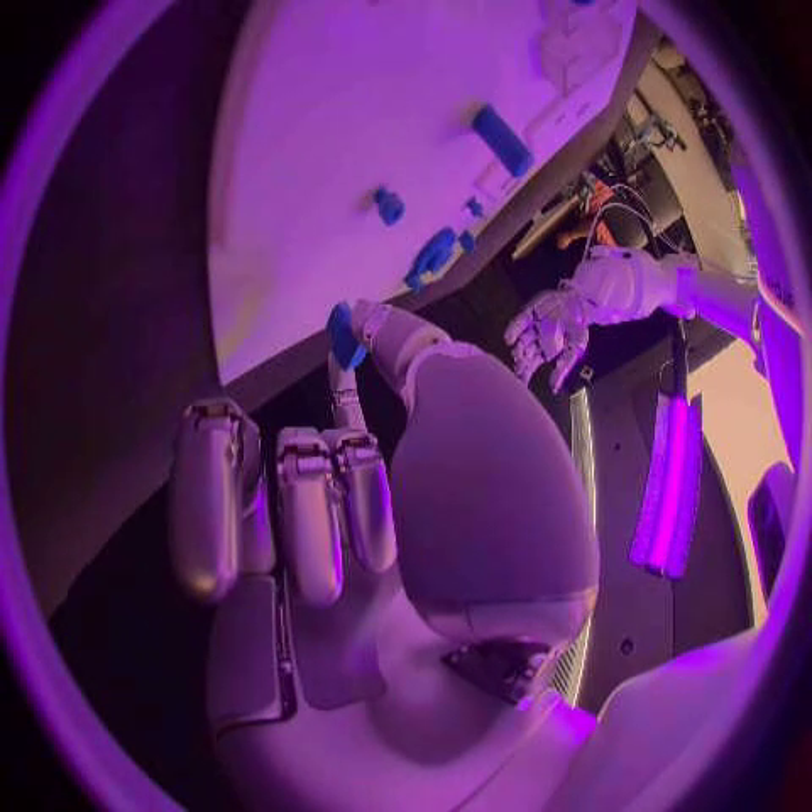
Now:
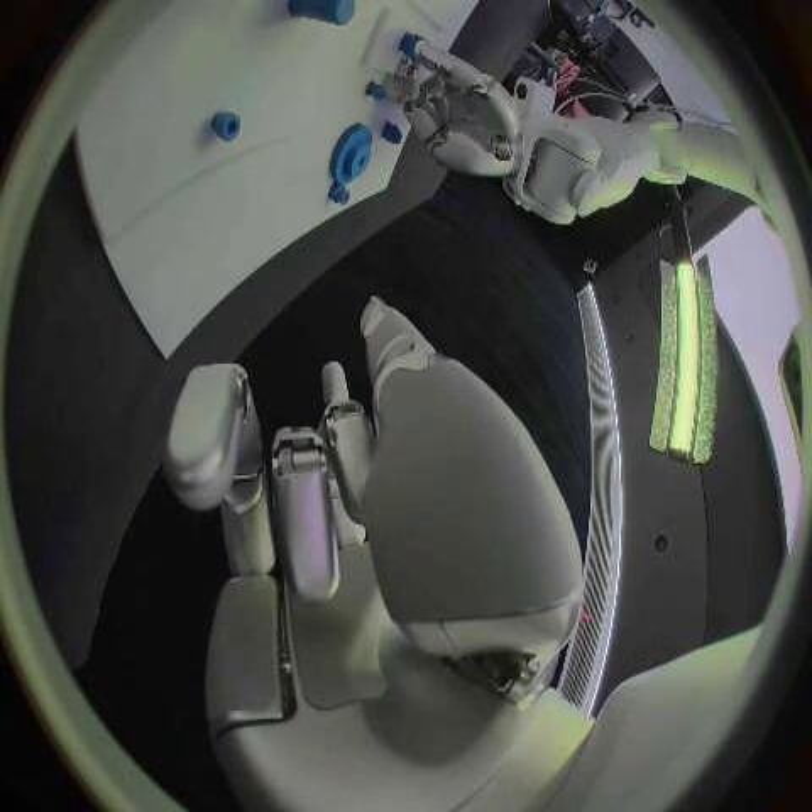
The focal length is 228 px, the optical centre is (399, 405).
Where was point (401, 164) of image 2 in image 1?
[457, 260]
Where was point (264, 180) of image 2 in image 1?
[371, 253]
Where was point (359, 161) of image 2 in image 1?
[441, 261]
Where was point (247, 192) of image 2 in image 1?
[355, 259]
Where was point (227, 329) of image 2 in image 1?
[278, 371]
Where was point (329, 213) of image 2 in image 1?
[397, 292]
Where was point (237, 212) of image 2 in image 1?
[338, 274]
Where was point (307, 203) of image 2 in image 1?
[386, 281]
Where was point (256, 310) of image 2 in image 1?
[306, 360]
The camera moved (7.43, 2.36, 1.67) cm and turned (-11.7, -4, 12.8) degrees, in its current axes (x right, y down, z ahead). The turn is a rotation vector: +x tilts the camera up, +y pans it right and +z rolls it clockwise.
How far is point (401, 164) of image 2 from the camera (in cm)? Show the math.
In image 1: (457, 260)
Lens distortion: too large to triangulate
Depth by eye ~ 33.0 cm
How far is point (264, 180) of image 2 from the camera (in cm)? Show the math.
In image 1: (371, 253)
Lens distortion: too large to triangulate
Depth by eye ~ 13.4 cm
